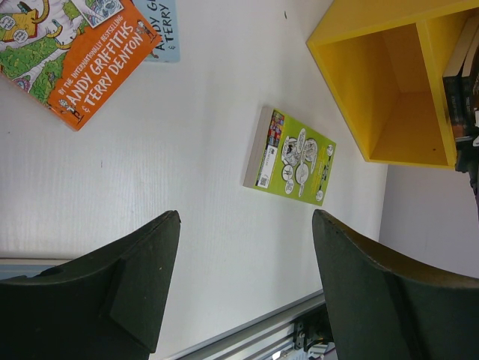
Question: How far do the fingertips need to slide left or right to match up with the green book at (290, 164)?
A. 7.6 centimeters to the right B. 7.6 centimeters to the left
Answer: A

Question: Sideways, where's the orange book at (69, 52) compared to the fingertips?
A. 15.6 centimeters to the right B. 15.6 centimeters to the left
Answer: B

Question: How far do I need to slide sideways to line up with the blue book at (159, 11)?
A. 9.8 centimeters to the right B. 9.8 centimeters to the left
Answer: B

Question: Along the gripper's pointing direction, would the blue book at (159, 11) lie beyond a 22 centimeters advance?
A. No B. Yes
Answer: B

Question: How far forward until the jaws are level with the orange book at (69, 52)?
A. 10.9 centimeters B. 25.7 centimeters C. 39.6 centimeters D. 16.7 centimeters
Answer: D

